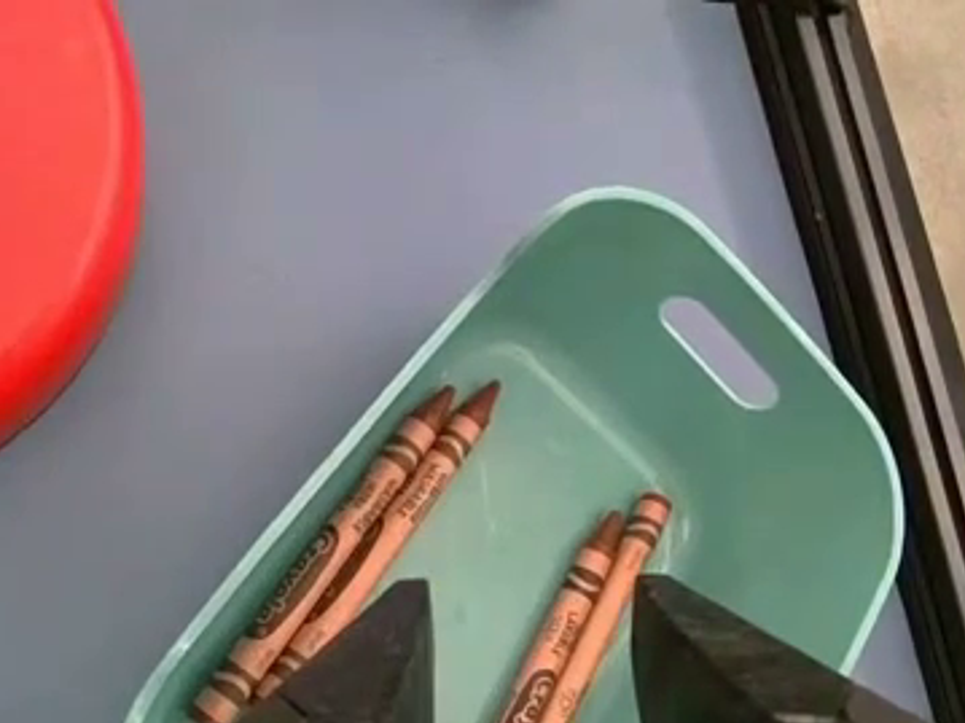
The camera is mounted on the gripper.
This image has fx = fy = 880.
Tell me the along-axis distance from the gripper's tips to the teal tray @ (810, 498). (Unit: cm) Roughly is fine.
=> 9cm ahead.
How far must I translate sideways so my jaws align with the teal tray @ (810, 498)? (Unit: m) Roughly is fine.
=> Around 0.07m to the right.
